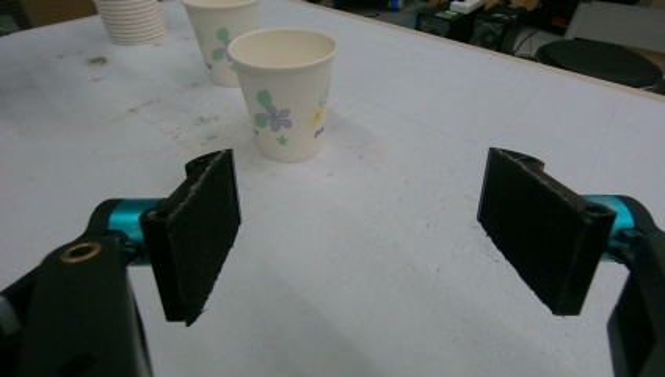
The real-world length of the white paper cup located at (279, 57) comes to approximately ninety-seven millimetres.
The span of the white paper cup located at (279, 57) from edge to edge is fifty-seven millimetres.
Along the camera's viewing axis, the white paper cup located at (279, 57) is two hundred sixty millimetres out.
